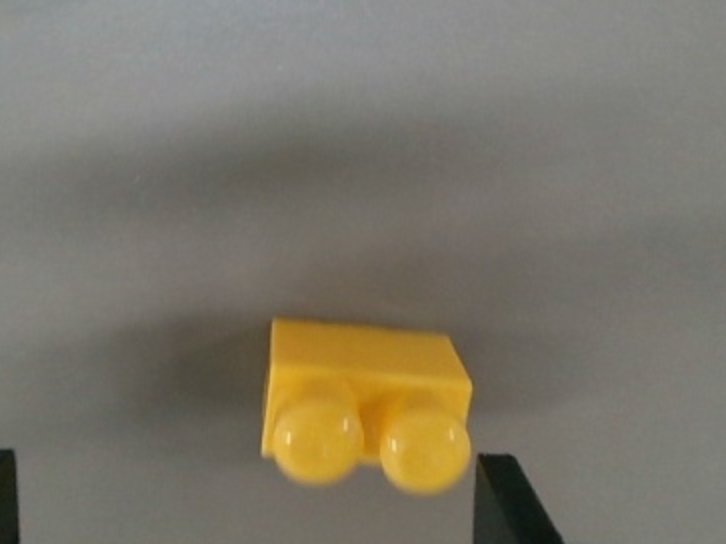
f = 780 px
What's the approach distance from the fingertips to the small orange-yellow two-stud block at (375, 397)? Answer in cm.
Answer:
Around 6.8 cm forward.
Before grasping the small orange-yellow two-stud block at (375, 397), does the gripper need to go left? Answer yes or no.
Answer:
no
